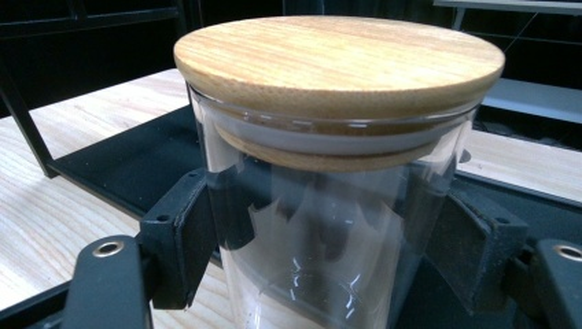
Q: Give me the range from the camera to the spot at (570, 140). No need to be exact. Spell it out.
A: One hundred sixty-seven centimetres
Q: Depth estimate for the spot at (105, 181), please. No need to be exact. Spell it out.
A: Twenty-seven centimetres
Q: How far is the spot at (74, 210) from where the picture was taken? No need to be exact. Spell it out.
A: Twenty-six centimetres
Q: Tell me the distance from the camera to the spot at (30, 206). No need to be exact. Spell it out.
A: Twenty-six centimetres
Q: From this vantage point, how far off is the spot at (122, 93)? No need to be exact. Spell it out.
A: Fifty-one centimetres
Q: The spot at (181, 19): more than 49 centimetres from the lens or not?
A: No
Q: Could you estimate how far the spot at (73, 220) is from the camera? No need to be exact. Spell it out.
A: Twenty-five centimetres
